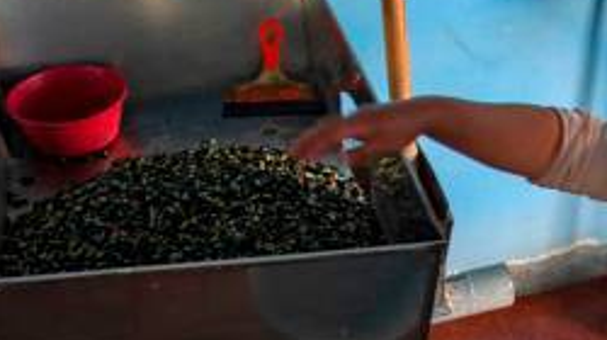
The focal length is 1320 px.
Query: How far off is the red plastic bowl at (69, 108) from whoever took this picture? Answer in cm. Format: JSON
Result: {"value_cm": 240.2}
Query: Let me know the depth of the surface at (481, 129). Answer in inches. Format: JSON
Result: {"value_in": 80.4}
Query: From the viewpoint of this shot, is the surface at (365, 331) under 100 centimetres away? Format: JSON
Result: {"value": false}
